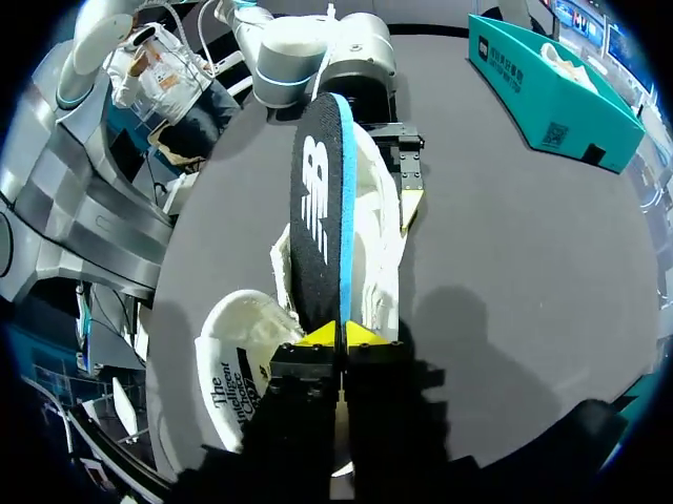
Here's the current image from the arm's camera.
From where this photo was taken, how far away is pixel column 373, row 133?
The camera is 20.7 cm from pixel column 373, row 133.
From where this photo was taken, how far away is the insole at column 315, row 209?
12.8 cm from the camera.
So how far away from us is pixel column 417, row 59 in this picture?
The depth is 39.2 cm.
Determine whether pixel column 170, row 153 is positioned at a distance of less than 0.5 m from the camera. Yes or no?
No
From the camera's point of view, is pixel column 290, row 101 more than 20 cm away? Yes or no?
Yes
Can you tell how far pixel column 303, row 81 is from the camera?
I'd say 29.6 cm.
